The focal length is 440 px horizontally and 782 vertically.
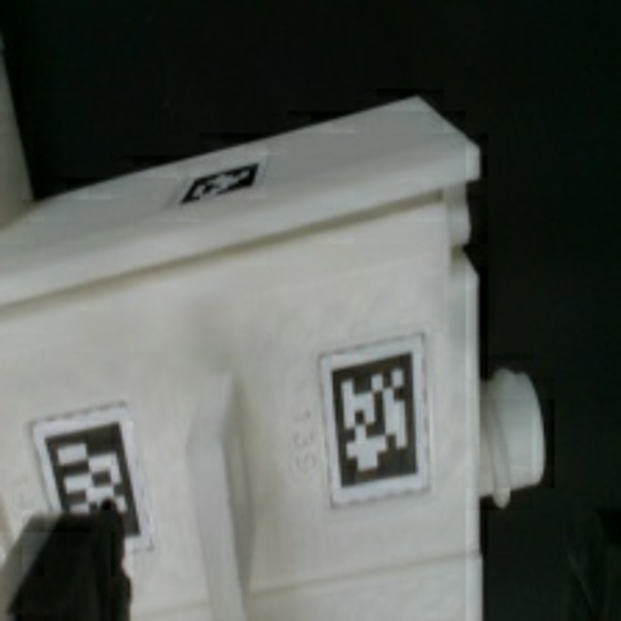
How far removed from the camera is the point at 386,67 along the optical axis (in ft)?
0.48

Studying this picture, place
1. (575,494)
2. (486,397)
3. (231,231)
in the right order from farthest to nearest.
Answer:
(575,494) → (486,397) → (231,231)

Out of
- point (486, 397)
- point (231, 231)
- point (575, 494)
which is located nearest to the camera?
point (231, 231)

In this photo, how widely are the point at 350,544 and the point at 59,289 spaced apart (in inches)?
3.18

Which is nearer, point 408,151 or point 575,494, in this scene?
point 408,151

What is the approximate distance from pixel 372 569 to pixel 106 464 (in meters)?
0.07

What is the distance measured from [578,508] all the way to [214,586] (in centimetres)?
15.9

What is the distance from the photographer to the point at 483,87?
5.85 inches

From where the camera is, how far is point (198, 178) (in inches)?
5.14

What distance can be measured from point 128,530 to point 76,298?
0.04 m

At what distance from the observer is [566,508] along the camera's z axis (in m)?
0.18

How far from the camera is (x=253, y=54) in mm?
145

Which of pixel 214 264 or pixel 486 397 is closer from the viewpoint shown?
pixel 214 264

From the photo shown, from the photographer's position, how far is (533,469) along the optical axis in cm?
13.5

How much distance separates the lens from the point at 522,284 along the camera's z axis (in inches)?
6.43

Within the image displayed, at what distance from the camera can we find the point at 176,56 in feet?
0.48

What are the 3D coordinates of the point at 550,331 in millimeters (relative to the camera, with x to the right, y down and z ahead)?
(89, 5, 167)

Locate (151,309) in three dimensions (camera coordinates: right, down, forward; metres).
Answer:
(-0.039, 0.000, 0.104)

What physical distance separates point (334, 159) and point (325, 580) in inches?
2.53

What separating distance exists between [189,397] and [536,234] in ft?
0.41

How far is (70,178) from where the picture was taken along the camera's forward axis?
0.503 feet

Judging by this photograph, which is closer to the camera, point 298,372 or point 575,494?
point 298,372

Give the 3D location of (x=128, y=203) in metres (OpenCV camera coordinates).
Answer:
(-0.054, -0.017, 0.127)
